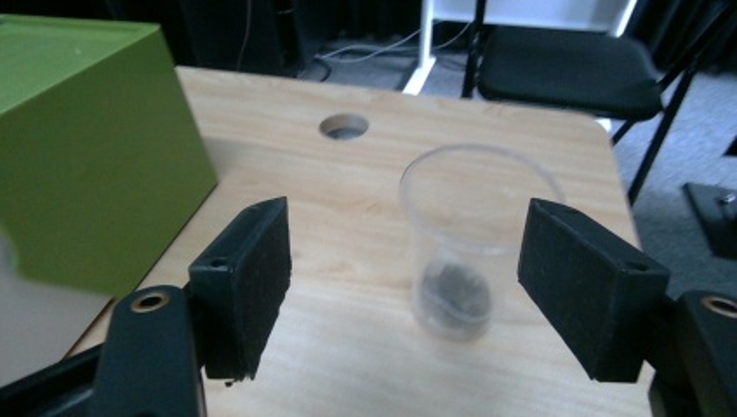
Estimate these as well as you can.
**Tell me the distance from the camera to point (277,138).**
14.6 inches

**how about point (378,264), is it farther than 6 inches from the camera
Reply YES or NO.**
YES

**depth of the table @ (348,216)**
11.4 inches

**Which object lies further away from the lens, point (358,254) or point (501,37)?**
point (501,37)

**How far off is point (299,131) from whoever took this picture?**
15.0 inches

